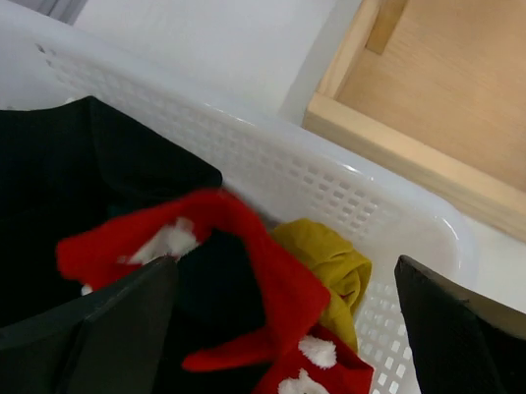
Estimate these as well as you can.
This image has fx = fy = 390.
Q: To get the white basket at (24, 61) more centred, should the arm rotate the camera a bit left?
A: yes
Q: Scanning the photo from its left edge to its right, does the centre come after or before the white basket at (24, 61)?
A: after
